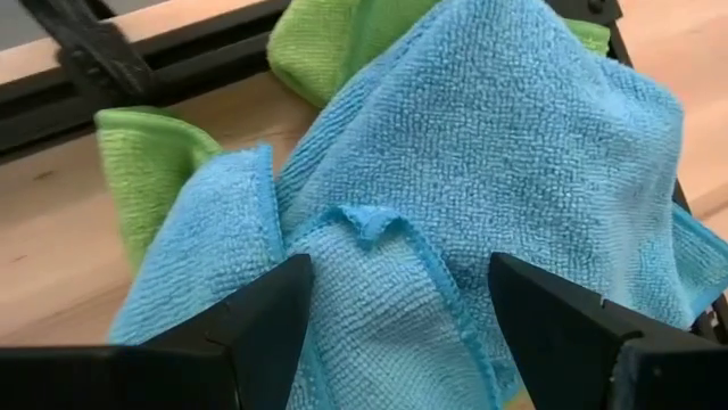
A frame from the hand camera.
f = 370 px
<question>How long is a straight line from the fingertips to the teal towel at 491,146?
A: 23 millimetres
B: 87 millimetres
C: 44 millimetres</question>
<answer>C</answer>
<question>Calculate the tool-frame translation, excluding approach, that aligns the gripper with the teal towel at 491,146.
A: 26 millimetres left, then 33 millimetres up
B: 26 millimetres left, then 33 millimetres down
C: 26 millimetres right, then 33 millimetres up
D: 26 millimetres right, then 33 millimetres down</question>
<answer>C</answer>
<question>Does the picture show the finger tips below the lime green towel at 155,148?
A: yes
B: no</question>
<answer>A</answer>
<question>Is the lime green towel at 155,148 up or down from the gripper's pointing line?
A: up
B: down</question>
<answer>A</answer>
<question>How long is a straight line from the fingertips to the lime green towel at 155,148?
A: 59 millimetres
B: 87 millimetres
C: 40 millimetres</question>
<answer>B</answer>
